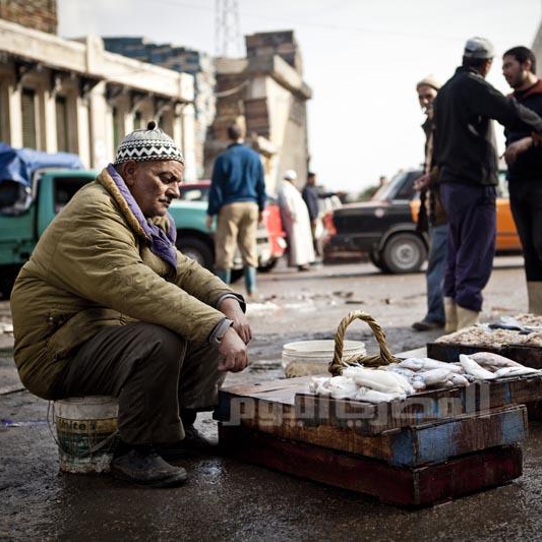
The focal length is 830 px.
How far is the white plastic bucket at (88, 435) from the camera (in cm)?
354.5
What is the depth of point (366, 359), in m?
3.592
